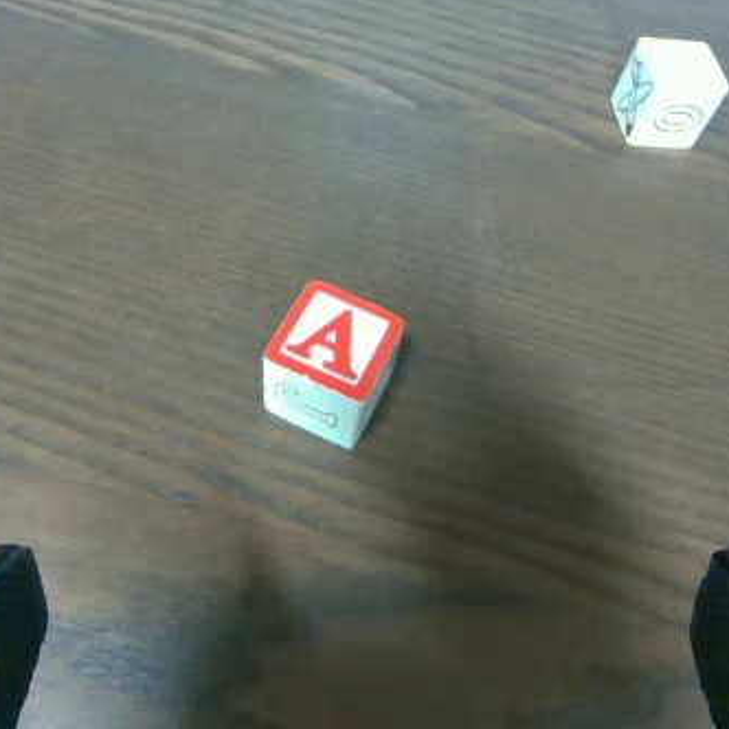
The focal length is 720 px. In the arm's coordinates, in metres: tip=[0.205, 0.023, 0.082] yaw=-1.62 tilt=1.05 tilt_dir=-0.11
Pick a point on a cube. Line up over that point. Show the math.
Cube: at (330, 354)
Going straight down, the gripper lands at: (315, 685)
Gap right in the image ≈ -0.002 m
Gap up in the image ≈ 0.075 m
Image right, in the arm's axes = (cos(yaw), sin(yaw)) = (cos(-1.62), sin(-1.62)) = (-0.049, -0.999)
Image up, in the arm's axes = (-sin(yaw), cos(yaw)) = (0.999, -0.049)
Move = gap right × image right + gap up × image up = -0.002 × (-0.049, -0.999) + 0.075 × (0.999, -0.049) = (0.075, -0.002) m
Target = tip + move = (0.205, 0.023) + (0.075, -0.002) = (0.280, 0.021) m
Length of the move = √(0.075² + (-0.002)²) = 0.075 m
Already lined up (within 0.02 m)? 0.075 ≥ 0.02, so no
